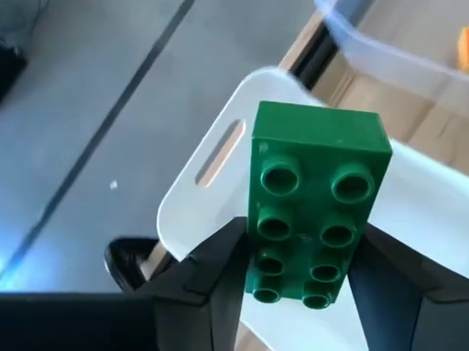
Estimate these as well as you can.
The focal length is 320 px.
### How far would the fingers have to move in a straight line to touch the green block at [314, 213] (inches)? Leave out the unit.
1.2

